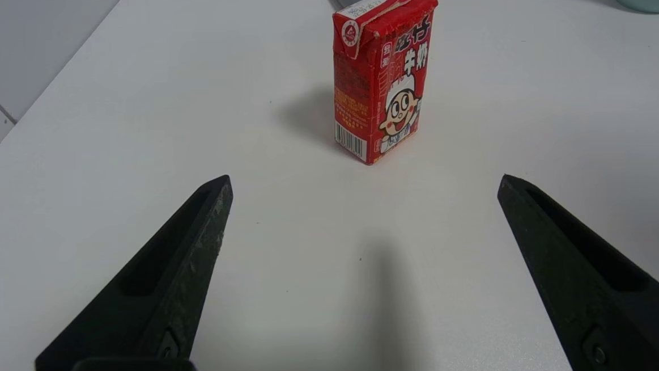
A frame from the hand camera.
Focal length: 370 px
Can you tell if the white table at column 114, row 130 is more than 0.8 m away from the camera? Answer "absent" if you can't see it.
no
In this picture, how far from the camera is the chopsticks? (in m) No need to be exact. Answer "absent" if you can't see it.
absent
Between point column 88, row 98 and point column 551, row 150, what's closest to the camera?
point column 551, row 150
